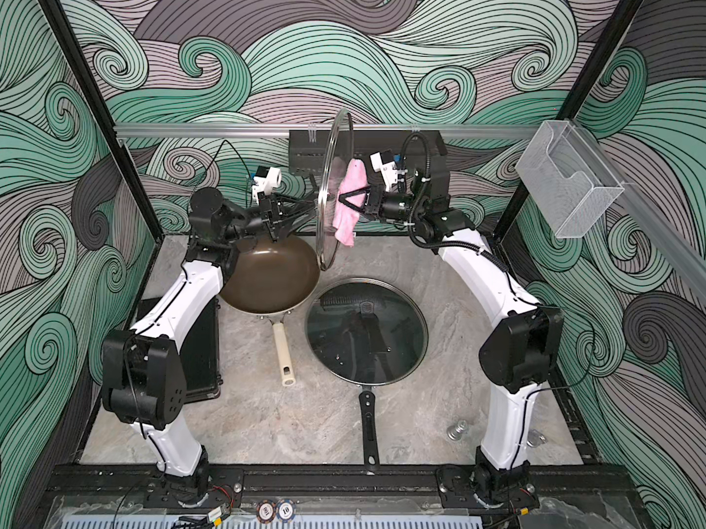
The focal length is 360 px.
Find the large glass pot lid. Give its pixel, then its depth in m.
(360, 330), 0.883 m
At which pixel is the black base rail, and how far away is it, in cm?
(525, 484), 68.6 cm
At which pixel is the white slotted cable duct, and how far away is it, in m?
(68, 528), 0.711 m
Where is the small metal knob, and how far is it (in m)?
(454, 432), 0.807 m
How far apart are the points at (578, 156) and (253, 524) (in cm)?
109.2
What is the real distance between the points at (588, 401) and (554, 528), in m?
0.323
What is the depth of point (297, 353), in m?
0.952
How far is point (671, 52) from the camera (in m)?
0.688
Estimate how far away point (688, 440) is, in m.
0.656
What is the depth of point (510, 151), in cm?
104.4
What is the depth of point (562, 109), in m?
0.925
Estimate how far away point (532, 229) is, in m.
1.107
